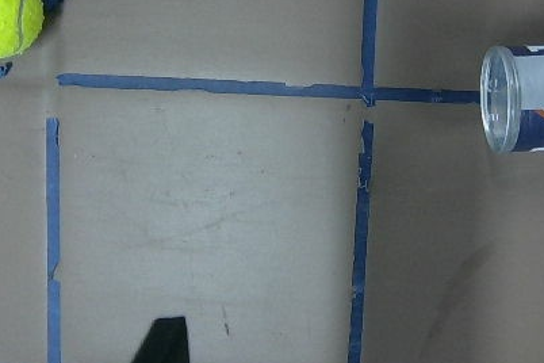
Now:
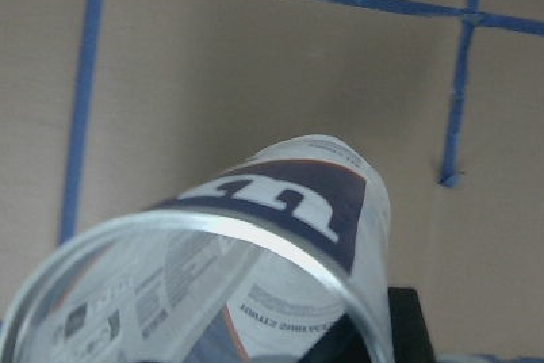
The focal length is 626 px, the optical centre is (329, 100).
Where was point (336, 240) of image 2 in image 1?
moved
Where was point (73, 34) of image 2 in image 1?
out of view
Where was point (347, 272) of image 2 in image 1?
moved
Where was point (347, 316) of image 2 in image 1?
on the gripper
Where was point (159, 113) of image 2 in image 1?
out of view
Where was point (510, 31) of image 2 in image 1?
out of view
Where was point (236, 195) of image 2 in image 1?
moved
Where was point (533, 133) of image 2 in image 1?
out of view
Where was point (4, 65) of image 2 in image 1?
out of view
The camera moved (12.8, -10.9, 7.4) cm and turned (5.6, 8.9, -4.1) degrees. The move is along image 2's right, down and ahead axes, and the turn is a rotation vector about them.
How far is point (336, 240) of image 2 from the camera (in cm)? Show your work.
Match in image 1: it moved, so can't triangulate
Depth ≈ 16.6 cm
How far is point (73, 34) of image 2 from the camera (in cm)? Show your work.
Match in image 1: out of view, so can't triangulate
Depth ≈ 39.3 cm
